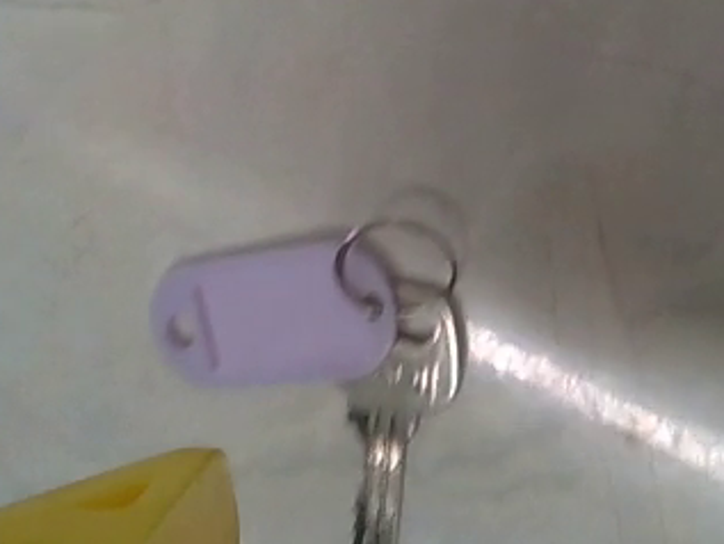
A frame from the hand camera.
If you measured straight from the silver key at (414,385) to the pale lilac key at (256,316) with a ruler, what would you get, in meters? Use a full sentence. As the crow flies, the silver key at (414,385) to the pale lilac key at (256,316) is 0.029 m.
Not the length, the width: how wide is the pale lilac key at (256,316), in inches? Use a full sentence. The estimated width of the pale lilac key at (256,316) is 0.9 in.
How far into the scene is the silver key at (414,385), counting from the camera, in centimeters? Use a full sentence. Measured from the camera, the silver key at (414,385) is 14.0 cm away.
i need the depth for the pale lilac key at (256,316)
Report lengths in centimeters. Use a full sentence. The pale lilac key at (256,316) sits 14.9 cm from the camera.
